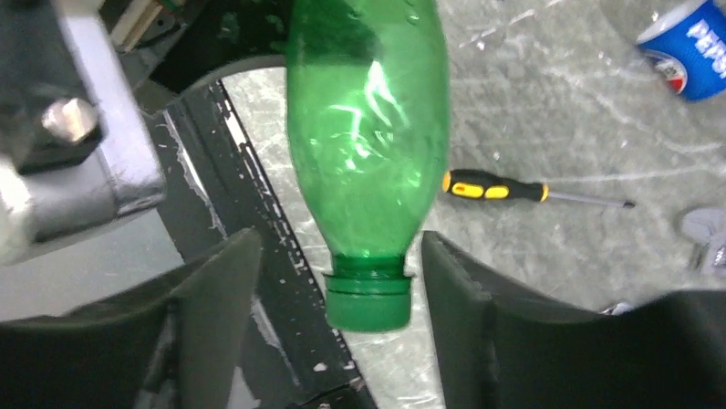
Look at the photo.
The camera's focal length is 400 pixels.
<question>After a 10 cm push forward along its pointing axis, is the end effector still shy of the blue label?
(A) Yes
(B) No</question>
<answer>A</answer>
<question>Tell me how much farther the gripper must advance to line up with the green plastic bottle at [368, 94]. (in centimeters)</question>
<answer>1.7 cm.</answer>
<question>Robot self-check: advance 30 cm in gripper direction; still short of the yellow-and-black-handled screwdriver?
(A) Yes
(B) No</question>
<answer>B</answer>
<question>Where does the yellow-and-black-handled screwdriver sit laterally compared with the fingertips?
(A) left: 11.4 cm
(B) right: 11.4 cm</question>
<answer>B</answer>
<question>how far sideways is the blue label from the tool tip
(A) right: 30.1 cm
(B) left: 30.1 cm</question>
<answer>A</answer>
